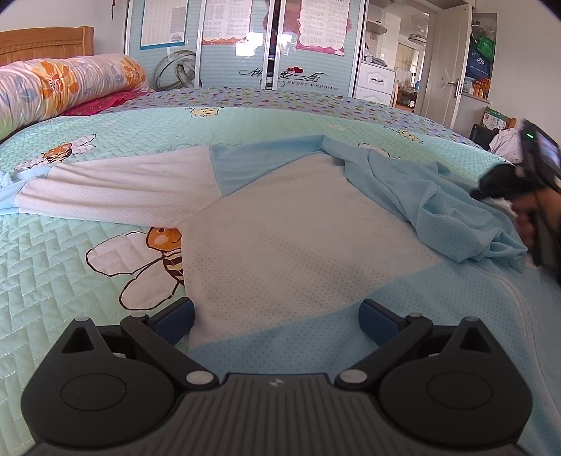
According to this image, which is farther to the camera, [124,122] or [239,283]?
[124,122]

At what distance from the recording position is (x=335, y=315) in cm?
13.6

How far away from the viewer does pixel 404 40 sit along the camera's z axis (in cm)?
358.4

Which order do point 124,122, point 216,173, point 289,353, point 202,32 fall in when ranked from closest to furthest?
point 289,353 < point 216,173 < point 124,122 < point 202,32

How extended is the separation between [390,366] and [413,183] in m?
0.254

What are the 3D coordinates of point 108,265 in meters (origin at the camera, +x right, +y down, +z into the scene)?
(-0.118, 0.019, 0.156)

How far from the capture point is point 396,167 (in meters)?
0.319

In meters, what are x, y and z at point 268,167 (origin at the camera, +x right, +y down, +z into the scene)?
(-0.009, -0.081, 0.291)

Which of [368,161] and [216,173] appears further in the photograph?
[368,161]

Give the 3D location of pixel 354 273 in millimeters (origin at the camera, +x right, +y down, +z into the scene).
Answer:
(51, 23, 164)

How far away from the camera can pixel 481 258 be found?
181 mm

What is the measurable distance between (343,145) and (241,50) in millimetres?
2052

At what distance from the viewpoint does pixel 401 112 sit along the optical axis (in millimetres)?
1189

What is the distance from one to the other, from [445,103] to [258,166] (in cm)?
283.7

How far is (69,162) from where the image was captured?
298 mm

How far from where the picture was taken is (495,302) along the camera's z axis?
0.144 m

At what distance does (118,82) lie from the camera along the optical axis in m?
0.828

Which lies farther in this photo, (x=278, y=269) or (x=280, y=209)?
(x=280, y=209)

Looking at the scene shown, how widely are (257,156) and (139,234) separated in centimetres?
18.4

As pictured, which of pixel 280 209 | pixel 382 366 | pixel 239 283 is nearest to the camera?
pixel 382 366

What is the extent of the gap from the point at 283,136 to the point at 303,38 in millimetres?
1967

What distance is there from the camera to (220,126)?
472 millimetres

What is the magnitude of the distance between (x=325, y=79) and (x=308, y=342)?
234.8 centimetres
